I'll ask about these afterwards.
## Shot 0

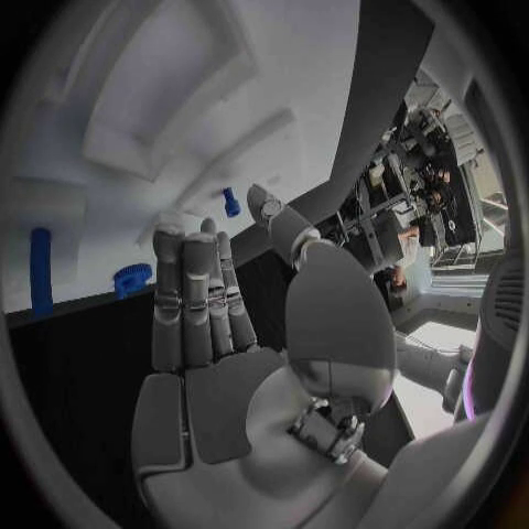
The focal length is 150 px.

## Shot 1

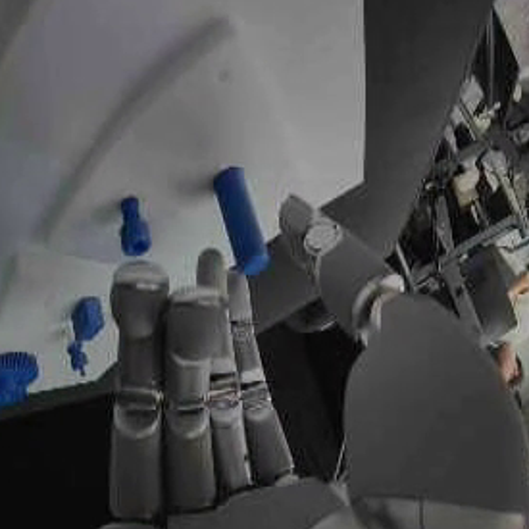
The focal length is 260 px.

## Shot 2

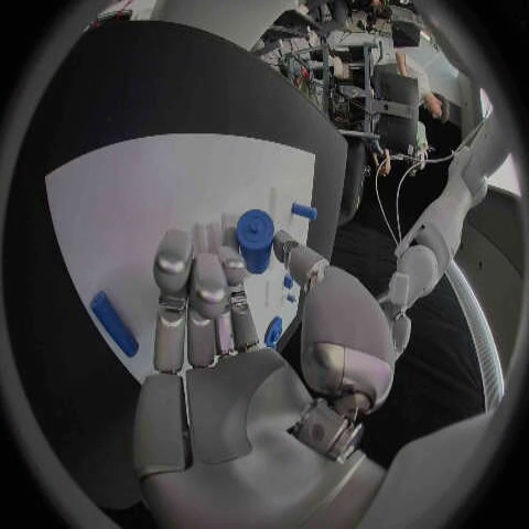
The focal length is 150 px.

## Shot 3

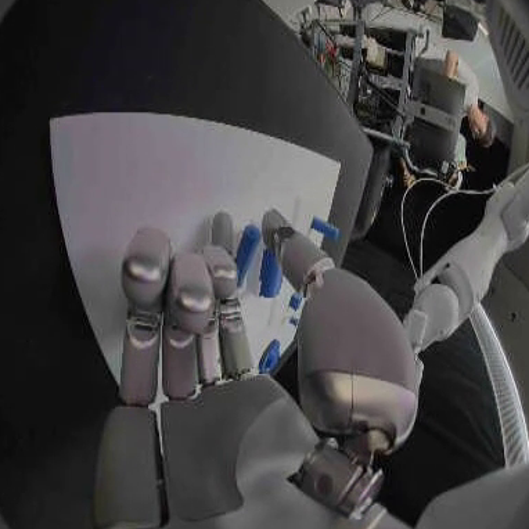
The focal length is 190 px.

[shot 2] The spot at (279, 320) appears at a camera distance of 34 cm.
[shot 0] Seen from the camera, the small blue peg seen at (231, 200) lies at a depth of 12 cm.
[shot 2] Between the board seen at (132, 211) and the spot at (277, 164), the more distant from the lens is the spot at (277, 164).
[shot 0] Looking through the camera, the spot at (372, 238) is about 95 cm away.
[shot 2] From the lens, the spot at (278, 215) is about 22 cm away.
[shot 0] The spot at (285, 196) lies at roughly 21 cm from the camera.
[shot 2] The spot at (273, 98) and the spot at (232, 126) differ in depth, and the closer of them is the spot at (232, 126).
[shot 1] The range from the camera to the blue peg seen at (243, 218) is 12 cm.
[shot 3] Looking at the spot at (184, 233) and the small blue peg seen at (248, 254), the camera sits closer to the spot at (184, 233).
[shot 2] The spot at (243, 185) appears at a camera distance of 16 cm.
